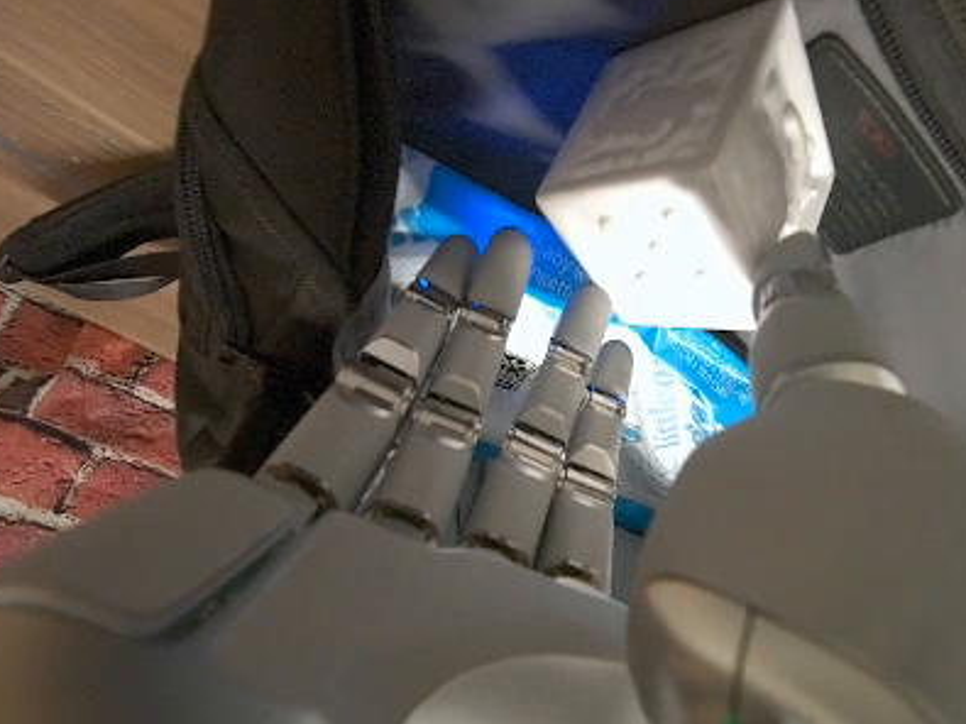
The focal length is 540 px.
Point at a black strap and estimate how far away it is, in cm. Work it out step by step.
Position in the image: (64, 253)
Opposite edges: (75, 198), (117, 299)
Size in the image = sqrt((117 - 75)^2 + (299 - 198)^2) = 109 px
True size: about 6.6 cm
Distance = focal length * true size / size in the image = 540 * 6.6 / 109 = 32.7 cm
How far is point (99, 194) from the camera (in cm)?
31.9
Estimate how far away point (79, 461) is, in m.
0.509
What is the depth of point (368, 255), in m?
0.156
